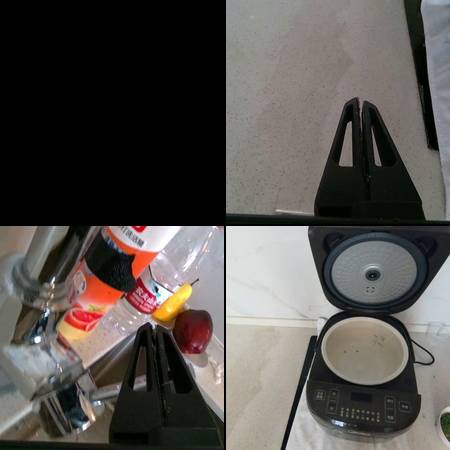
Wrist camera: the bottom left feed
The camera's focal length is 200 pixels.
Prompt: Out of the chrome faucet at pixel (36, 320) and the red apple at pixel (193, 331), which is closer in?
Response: the chrome faucet

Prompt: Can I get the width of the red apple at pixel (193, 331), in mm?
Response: about 73 mm

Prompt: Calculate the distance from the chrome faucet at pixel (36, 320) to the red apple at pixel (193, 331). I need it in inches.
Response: about 11.8 in

